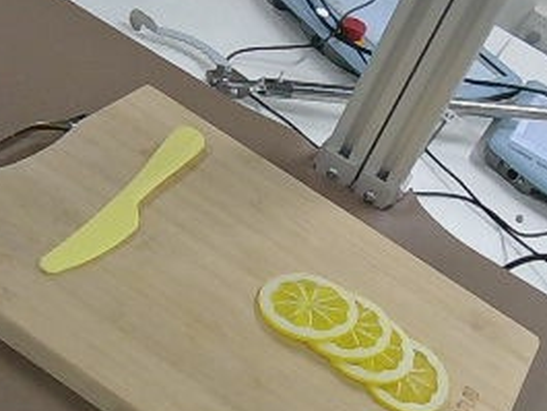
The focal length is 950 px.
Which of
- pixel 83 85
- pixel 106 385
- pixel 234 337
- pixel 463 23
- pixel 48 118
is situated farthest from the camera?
pixel 83 85

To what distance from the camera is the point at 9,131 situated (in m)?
0.629

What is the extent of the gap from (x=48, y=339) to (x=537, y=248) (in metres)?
0.576

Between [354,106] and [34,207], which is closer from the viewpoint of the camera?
[34,207]

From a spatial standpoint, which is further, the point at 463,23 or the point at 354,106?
the point at 354,106

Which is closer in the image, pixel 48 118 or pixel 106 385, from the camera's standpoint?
pixel 106 385

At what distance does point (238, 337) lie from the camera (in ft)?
1.761

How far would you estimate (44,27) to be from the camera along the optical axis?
2.401ft

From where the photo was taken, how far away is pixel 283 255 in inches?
23.74

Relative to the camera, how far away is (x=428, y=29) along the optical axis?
61.7 cm

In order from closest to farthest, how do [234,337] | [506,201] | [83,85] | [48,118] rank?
[234,337], [48,118], [83,85], [506,201]

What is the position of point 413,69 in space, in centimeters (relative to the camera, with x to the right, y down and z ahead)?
(9.4, -9.2, 63.5)

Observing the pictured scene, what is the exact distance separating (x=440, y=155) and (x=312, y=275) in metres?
0.457

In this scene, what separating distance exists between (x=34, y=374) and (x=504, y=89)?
2.513 feet

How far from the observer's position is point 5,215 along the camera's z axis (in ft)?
1.787

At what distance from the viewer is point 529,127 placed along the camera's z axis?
1067mm

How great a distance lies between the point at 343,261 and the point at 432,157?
1.345 feet

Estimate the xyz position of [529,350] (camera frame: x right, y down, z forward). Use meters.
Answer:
(0.168, 0.095, 0.617)

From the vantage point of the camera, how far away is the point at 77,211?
56.8 centimetres

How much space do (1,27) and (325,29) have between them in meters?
0.437

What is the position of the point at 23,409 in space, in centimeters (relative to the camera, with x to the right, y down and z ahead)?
(-12.0, 9.9, 47.8)

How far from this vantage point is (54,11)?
2.461 ft

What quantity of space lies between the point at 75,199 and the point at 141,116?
0.105 m
